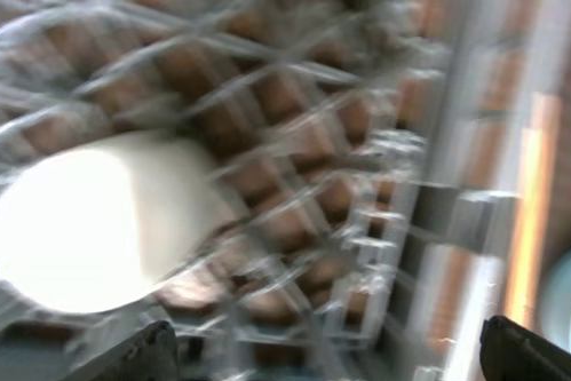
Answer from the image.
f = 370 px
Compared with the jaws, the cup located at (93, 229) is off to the left.
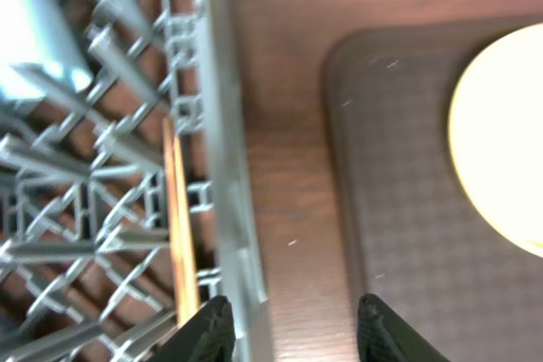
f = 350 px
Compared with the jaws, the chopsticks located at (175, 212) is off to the left.
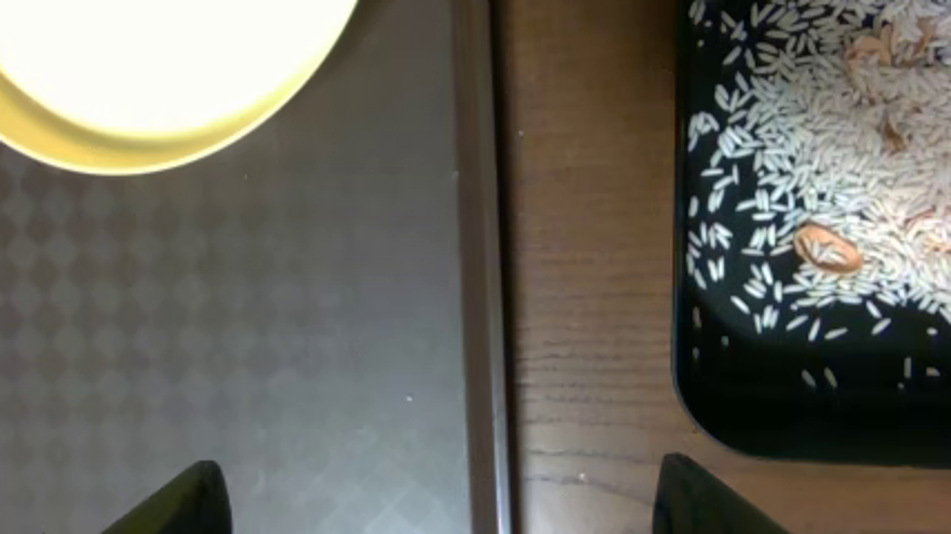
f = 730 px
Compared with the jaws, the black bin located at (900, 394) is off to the right.
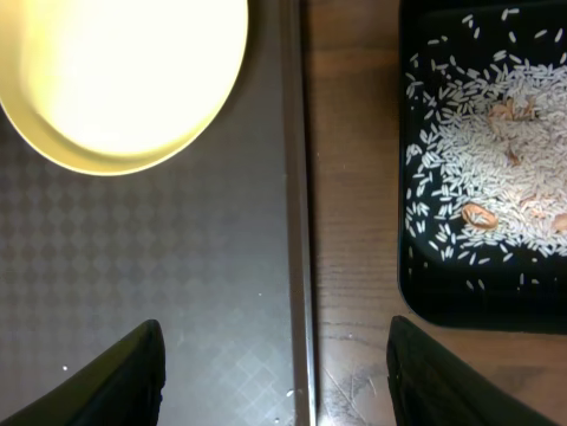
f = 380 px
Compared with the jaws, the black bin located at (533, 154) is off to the right.
